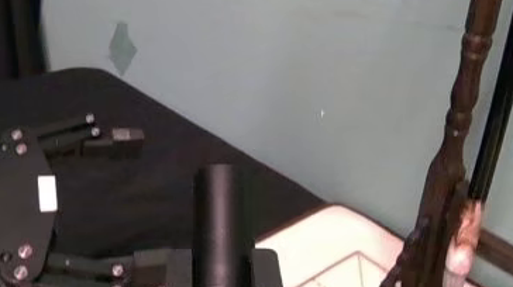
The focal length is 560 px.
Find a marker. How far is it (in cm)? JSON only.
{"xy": [217, 224], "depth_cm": 16.2}
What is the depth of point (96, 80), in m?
0.713
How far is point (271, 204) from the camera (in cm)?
48.0
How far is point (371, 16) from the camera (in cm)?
42.0
